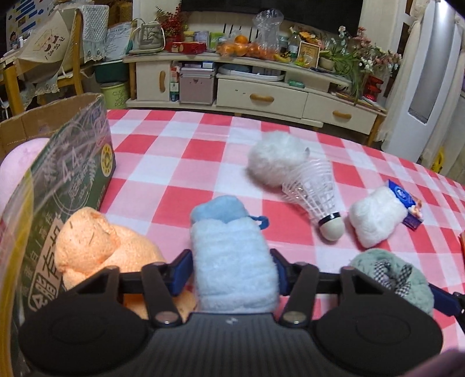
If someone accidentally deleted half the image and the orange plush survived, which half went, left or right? right
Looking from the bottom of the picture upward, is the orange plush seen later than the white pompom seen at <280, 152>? no
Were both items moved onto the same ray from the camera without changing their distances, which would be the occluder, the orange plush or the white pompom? the orange plush
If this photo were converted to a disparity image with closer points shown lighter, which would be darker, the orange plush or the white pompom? the white pompom
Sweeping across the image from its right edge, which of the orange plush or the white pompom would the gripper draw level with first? the white pompom
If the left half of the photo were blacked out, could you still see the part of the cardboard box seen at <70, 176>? no
